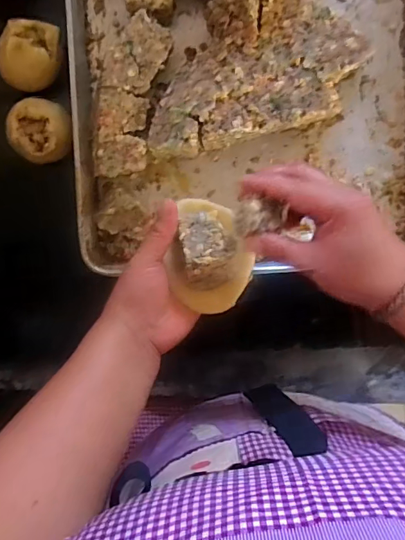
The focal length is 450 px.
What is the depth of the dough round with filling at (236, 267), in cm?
41.5
